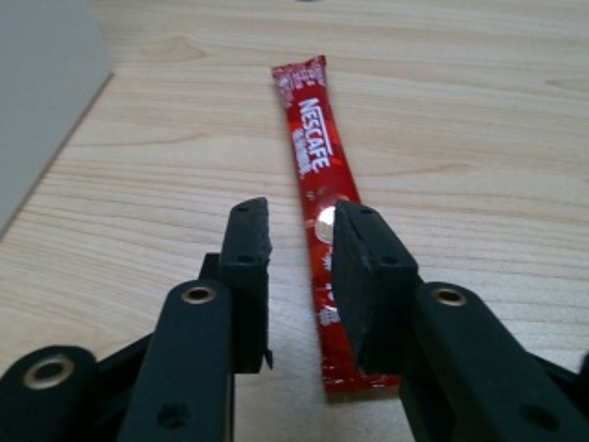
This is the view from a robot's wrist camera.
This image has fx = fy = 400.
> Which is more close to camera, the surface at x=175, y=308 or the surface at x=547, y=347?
the surface at x=175, y=308
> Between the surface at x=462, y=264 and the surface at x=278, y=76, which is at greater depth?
the surface at x=278, y=76
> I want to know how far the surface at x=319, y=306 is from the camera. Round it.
approximately 13 centimeters
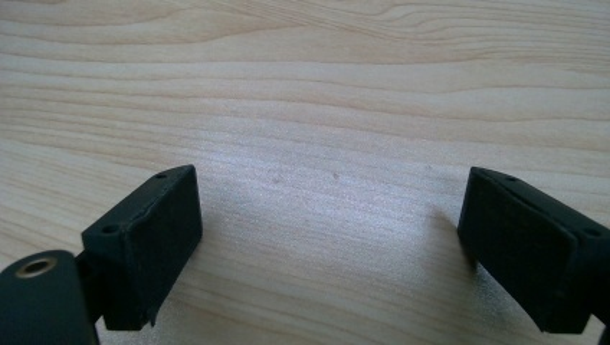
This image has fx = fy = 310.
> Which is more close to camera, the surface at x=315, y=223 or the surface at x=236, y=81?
the surface at x=315, y=223
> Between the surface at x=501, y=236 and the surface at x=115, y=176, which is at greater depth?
the surface at x=115, y=176
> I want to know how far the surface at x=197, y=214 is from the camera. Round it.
approximately 9 centimeters
